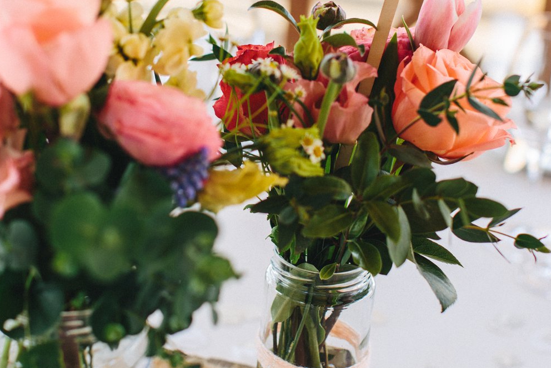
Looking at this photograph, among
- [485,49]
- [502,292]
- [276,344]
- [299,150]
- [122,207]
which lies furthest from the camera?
[485,49]

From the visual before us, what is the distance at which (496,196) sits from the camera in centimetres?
119

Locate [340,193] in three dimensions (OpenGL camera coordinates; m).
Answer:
(0.04, -0.01, -0.57)

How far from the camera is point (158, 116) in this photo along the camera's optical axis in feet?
1.56

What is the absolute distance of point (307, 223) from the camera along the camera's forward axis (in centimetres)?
59

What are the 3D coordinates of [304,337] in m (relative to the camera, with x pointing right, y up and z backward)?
(0.02, -0.11, -0.69)

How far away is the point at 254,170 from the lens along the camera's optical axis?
0.53 m

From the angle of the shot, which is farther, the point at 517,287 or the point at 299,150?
the point at 517,287

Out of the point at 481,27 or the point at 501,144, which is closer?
the point at 501,144

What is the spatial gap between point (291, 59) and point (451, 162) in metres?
0.12

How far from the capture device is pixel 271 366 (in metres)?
0.70

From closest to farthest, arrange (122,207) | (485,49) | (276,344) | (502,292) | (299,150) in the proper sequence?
(122,207) → (299,150) → (276,344) → (502,292) → (485,49)

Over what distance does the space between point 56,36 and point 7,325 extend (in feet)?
0.65

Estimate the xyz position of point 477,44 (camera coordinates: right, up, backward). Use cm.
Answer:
(76, 53, -357)

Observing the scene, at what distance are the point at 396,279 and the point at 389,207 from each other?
0.48m

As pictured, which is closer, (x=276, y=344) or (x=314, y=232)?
(x=314, y=232)

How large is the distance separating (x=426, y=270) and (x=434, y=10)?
173 mm

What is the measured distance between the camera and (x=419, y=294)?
1.03m

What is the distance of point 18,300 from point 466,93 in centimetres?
28

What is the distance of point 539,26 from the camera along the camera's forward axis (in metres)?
1.14

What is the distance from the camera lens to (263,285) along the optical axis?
1014 mm

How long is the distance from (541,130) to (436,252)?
0.48 meters

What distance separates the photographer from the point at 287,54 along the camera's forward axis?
2.07 ft
